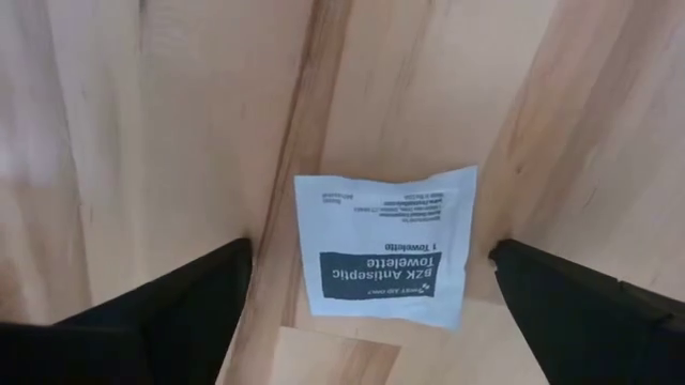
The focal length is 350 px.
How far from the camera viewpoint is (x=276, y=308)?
121mm

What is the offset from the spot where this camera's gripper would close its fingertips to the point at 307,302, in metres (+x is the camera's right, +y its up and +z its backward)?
(-0.023, -0.017, -0.009)

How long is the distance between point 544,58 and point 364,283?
0.260 feet

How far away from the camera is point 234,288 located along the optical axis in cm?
9.2

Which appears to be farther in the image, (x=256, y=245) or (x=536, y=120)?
(x=256, y=245)

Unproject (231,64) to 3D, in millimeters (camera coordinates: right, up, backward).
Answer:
(-28, 32, -84)

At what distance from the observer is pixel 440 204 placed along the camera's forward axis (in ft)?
0.320

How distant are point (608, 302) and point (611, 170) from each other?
44mm

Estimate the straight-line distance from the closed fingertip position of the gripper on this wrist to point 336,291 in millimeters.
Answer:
18

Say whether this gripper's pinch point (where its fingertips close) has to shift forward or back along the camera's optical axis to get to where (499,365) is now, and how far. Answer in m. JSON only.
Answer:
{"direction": "forward", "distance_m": 0.021}

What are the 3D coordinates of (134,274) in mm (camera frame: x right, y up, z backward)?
(-71, -27, -116)

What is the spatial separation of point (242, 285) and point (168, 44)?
0.065 meters

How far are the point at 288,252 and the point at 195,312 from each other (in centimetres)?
4.0

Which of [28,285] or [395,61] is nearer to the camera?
[395,61]

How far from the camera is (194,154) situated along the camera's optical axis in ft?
0.313

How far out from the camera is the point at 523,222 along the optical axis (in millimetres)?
102

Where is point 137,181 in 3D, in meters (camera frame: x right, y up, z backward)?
(-0.060, 0.004, -0.100)

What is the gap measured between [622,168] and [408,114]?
0.061 m

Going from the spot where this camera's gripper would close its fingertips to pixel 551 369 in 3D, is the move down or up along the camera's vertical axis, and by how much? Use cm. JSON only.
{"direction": "down", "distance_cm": 2.3}

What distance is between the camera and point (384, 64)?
0.083 metres

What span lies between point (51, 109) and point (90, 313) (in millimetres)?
63

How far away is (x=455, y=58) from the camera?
8.2 cm

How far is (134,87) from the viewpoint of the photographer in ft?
0.288

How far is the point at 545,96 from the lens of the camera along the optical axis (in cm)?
8.5
